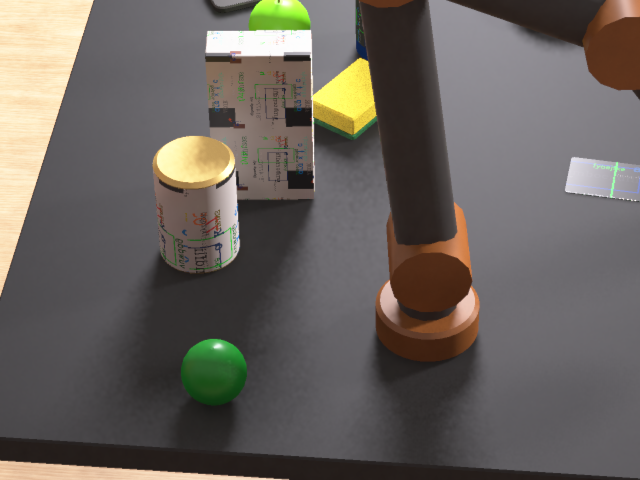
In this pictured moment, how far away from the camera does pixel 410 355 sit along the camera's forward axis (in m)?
1.854

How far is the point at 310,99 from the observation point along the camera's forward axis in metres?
1.947

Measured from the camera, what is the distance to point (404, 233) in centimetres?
178.9

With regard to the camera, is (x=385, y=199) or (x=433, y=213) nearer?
(x=433, y=213)

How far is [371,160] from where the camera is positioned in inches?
81.50

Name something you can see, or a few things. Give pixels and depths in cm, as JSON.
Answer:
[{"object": "sponge", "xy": [346, 102], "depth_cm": 209.5}, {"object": "ball", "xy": [214, 372], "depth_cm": 178.7}]

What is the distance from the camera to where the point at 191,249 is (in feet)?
6.319

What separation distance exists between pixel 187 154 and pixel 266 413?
10.01 inches

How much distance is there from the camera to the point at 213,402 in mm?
1801

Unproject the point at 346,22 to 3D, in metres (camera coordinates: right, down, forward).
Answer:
(0.028, -0.230, 2.243)

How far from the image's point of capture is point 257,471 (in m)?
1.794

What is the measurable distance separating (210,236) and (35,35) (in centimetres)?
158.8

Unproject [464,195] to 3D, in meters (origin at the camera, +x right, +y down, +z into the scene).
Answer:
(0.138, -0.043, 2.028)

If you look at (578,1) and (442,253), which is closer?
(578,1)

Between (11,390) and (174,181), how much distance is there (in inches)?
9.18

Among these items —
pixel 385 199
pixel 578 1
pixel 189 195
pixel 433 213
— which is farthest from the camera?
pixel 385 199

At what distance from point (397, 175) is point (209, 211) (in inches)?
8.89

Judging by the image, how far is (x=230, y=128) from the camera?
6.463 feet
